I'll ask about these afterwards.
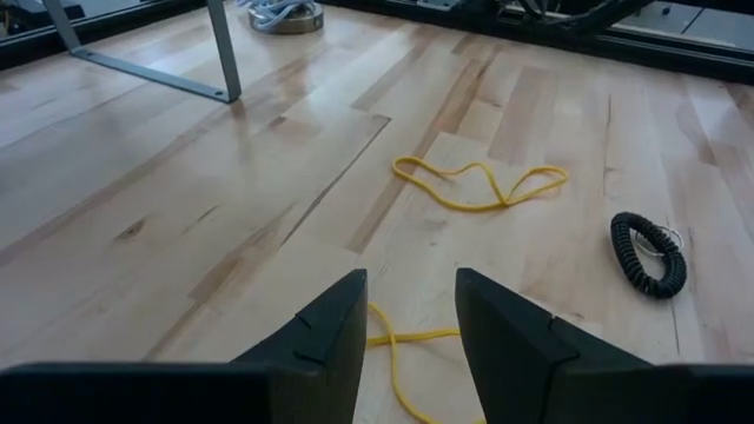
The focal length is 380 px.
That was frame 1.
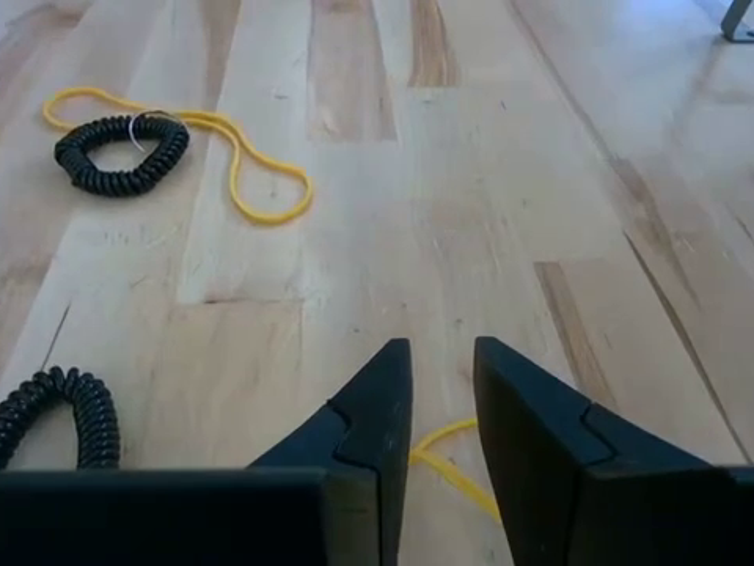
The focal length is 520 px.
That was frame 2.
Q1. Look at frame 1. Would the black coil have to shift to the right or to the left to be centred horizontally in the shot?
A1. Left.

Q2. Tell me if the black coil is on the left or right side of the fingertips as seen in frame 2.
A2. Left.

